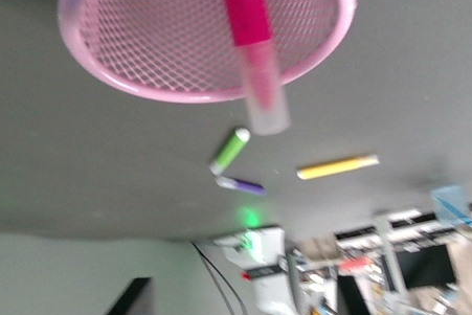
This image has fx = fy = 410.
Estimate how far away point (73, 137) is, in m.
0.399
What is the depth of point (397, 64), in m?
0.370
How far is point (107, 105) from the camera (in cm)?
34.9
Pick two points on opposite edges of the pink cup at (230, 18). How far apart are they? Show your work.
Actual size ≈ 8.6 cm
Opposite edges: (58, 18), (352, 18)
Size in the image = 352 − 58 = 294 px
